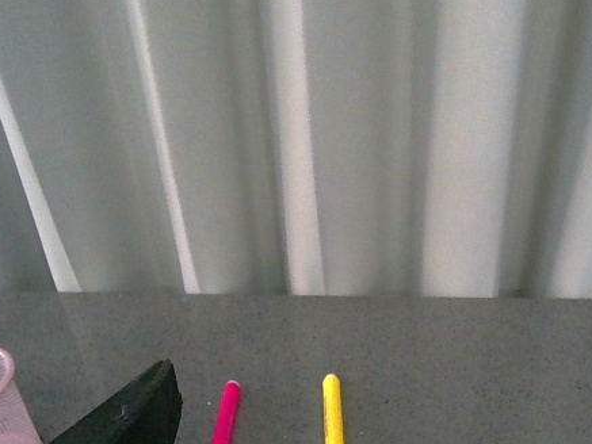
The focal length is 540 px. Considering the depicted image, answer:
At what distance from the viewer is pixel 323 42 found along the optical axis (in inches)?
20.43

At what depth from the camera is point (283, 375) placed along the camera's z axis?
1.720ft

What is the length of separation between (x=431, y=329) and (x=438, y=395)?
0.11 meters

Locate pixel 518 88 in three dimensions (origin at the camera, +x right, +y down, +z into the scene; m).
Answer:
(0.212, -0.127, 0.504)

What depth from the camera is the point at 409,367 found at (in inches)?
20.53

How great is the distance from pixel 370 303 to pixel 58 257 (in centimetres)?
37.8

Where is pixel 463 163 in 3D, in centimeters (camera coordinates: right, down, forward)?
(17.5, -6.1, 55.3)

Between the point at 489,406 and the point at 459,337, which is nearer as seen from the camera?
the point at 489,406

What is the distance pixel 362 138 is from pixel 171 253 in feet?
0.95

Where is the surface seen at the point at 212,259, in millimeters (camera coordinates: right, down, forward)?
(-100, 46, 667)

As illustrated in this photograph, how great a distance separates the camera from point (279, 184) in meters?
0.62

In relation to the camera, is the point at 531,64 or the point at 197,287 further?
the point at 197,287

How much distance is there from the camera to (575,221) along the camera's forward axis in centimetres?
57.3

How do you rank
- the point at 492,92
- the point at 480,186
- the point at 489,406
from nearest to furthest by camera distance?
1. the point at 489,406
2. the point at 492,92
3. the point at 480,186

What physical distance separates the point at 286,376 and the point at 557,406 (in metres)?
0.25

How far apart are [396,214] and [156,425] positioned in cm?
56.4

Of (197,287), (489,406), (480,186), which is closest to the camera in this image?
(489,406)

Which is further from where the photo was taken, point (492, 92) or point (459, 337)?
point (459, 337)

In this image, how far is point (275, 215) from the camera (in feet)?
2.15

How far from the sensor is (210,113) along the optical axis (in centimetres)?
59.1

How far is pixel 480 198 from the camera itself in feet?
1.85

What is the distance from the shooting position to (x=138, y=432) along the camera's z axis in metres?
0.08

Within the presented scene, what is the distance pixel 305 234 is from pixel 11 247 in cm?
38.8
